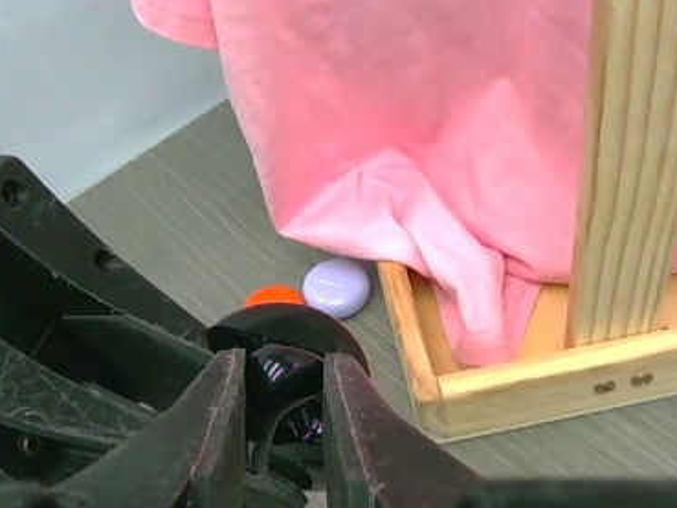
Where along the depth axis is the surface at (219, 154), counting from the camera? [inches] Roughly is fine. Approximately 27 inches
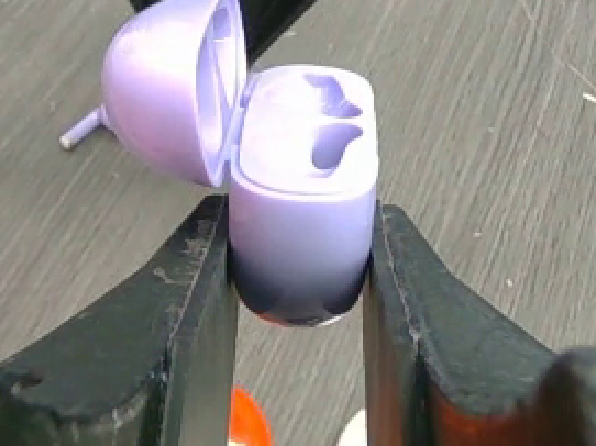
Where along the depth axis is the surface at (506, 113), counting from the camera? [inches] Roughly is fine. Approximately 15 inches
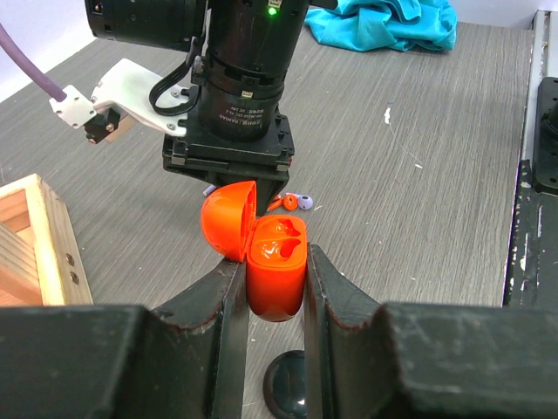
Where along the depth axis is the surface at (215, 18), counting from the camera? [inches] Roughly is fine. Approximately 8 inches
